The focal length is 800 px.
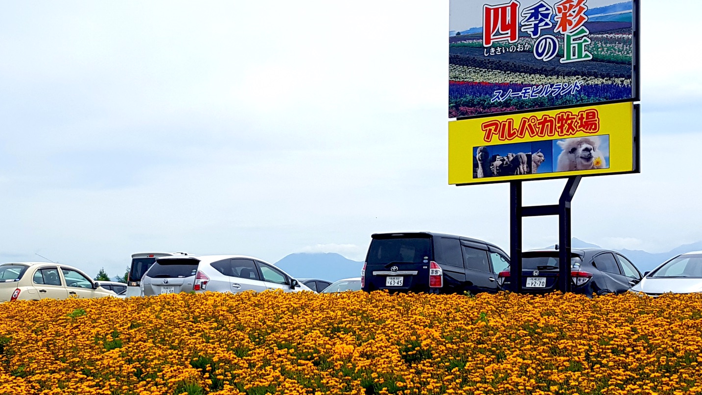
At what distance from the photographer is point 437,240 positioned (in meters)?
14.7

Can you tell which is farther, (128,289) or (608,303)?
(128,289)

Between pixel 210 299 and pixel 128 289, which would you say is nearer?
pixel 210 299

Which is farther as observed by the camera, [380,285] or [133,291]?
[133,291]

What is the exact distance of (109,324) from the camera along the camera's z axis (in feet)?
38.2

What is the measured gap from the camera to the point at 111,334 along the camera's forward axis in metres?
11.2

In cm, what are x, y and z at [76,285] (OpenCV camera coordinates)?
(-651, 209, 1859)

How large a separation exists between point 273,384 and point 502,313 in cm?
431

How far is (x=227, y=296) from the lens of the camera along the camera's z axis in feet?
44.8

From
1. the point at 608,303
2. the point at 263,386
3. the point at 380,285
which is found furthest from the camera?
the point at 380,285

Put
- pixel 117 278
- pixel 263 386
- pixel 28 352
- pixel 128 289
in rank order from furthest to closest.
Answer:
pixel 117 278
pixel 128 289
pixel 28 352
pixel 263 386

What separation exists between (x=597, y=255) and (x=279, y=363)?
28.5 ft

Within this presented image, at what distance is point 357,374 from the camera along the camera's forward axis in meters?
8.80

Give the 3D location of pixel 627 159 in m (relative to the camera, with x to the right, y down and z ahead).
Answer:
(4.74, -0.65, 13.98)

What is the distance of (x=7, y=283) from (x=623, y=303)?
40.9 feet

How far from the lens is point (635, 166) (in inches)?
550

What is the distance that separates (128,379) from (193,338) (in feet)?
4.77

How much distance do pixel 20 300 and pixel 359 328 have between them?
8.74 meters

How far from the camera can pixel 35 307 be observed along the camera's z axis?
13950mm

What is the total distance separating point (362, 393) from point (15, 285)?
11574 mm

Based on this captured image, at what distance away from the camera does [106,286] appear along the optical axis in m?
27.2

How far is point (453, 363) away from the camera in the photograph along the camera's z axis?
30.4 feet

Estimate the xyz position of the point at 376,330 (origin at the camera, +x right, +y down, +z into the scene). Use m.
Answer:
(0.34, 1.75, 10.54)
